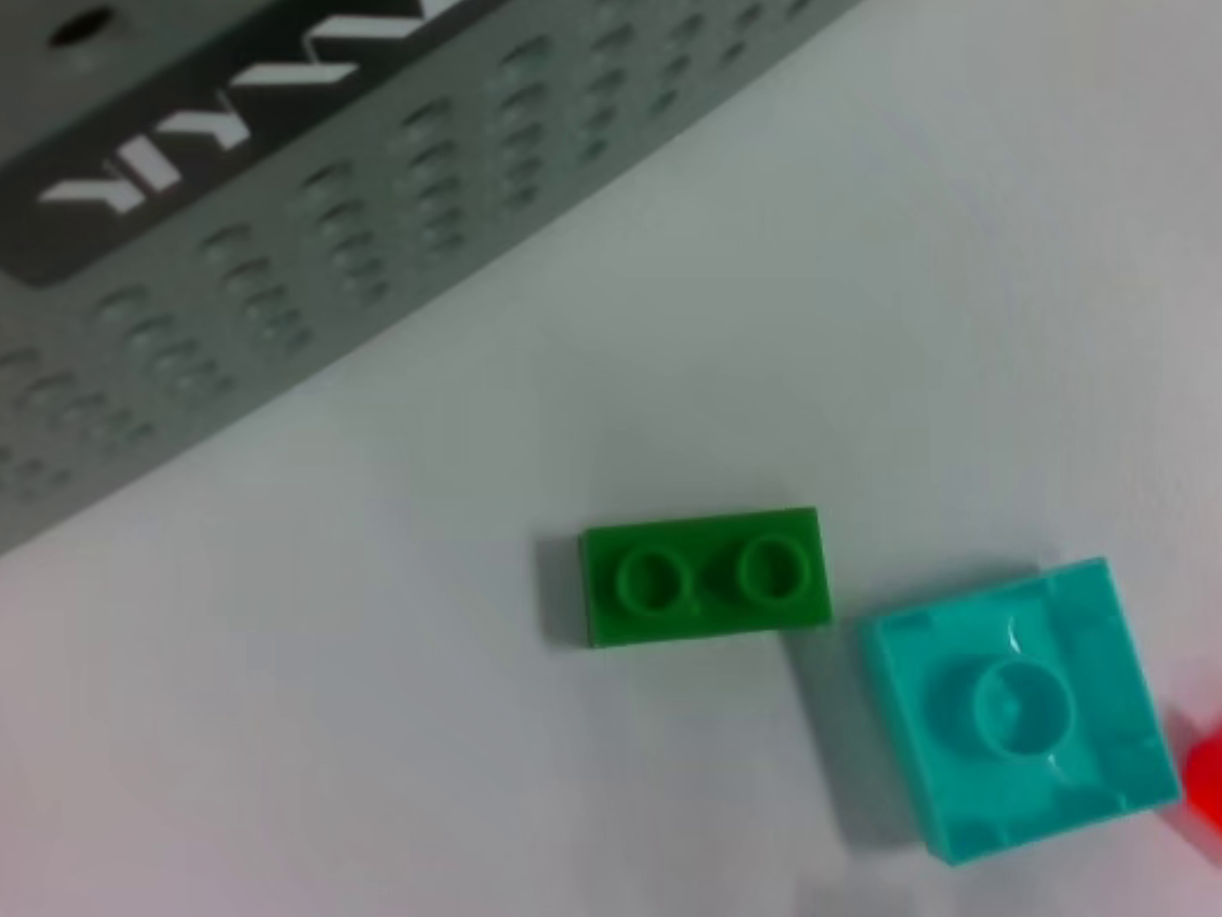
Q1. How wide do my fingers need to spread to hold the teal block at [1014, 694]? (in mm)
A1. ~32 millimetres

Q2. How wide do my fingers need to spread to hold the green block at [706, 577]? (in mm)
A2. ~15 millimetres

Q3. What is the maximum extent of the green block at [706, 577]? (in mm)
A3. ~31 millimetres

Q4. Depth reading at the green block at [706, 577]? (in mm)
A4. ~188 millimetres

